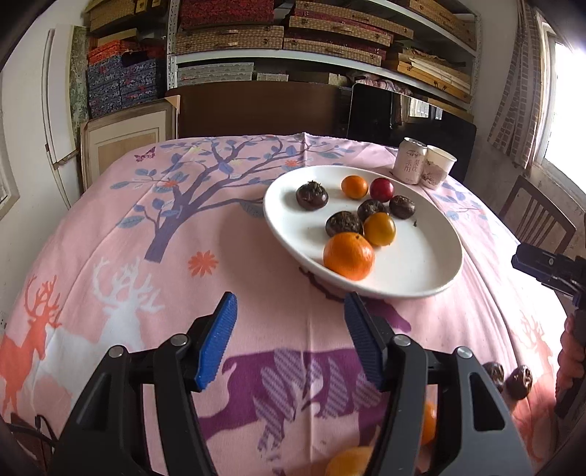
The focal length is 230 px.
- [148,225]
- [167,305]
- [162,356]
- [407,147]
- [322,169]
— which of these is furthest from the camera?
[407,147]

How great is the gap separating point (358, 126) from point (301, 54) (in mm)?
476

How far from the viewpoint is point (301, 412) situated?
12.2cm

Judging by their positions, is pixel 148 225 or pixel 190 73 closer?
pixel 148 225

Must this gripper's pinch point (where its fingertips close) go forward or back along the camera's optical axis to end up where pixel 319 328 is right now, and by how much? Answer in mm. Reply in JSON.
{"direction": "forward", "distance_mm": 44}

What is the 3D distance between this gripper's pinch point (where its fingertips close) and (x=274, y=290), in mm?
72

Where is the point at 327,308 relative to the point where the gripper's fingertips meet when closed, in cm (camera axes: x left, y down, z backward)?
(-3.4, 2.4, -6.0)

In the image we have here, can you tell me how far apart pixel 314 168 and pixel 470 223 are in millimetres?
309

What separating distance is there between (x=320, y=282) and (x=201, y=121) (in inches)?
42.38

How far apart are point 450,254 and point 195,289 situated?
11.26 inches

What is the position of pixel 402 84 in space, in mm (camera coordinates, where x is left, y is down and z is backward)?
(-696, -972, -1013)

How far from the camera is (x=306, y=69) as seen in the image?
3.264ft

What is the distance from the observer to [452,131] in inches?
39.30

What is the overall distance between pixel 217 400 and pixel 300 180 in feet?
0.94

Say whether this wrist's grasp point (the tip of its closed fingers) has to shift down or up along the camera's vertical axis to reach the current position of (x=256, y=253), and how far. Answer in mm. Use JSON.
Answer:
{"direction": "up", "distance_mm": 22}

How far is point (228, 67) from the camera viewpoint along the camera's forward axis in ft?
2.77

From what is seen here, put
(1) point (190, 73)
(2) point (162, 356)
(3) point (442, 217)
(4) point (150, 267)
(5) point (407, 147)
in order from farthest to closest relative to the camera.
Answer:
(1) point (190, 73) > (5) point (407, 147) > (3) point (442, 217) > (4) point (150, 267) > (2) point (162, 356)

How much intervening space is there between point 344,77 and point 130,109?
1.18 m

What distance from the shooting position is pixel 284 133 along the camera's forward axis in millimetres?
1050

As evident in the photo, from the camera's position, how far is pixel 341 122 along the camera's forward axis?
1035mm

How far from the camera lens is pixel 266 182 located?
356 millimetres

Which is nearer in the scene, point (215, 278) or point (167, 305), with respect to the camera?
point (167, 305)

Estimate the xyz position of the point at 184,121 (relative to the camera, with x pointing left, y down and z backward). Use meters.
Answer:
(0.526, -0.598, -0.926)

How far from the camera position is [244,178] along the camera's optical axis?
0.36 m

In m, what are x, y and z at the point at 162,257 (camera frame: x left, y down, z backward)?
(0.137, 0.017, -0.215)

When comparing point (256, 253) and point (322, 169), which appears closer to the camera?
point (256, 253)

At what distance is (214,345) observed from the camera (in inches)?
3.11
